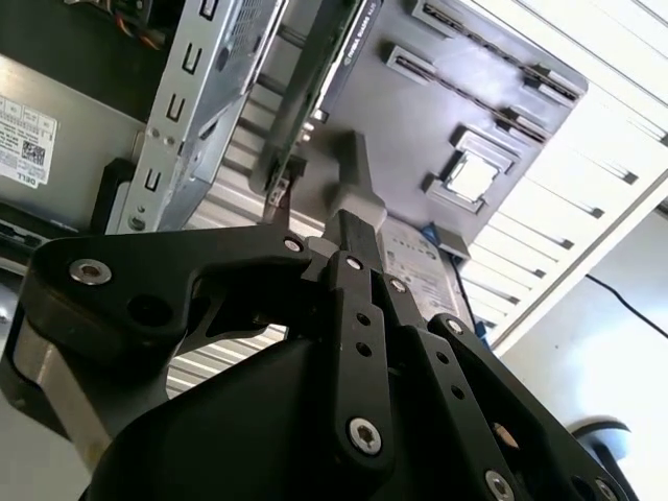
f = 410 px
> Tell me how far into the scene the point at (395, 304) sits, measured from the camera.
Approx. 11.3cm.
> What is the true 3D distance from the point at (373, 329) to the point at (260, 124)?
Approx. 29.7cm.
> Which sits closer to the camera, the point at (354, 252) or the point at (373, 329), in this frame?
The point at (373, 329).
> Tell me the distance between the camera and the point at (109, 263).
Approx. 7.5cm.
